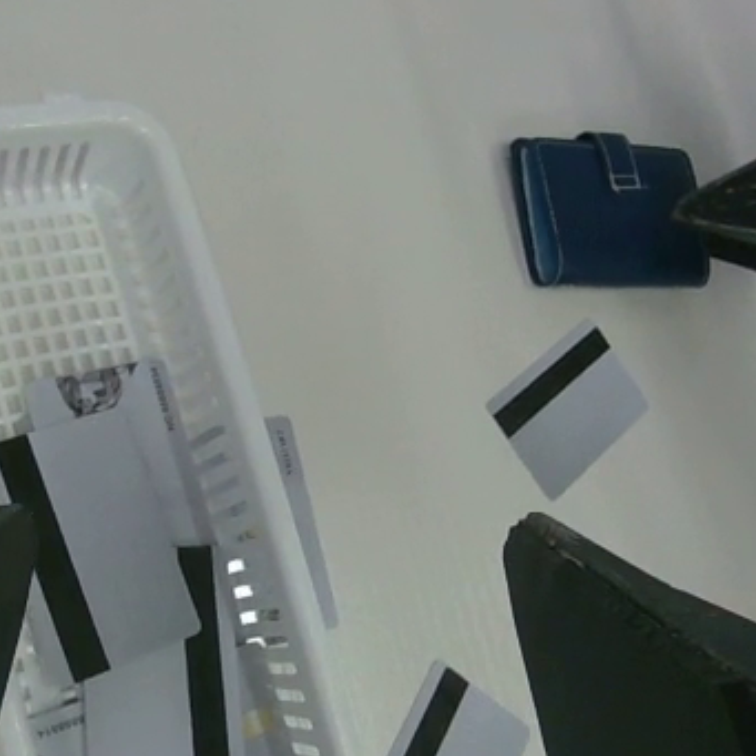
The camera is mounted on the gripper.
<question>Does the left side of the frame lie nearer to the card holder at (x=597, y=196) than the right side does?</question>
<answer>No</answer>
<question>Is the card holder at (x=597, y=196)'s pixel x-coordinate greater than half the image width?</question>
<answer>Yes</answer>
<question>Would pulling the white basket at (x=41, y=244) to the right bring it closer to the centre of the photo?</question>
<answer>Yes</answer>
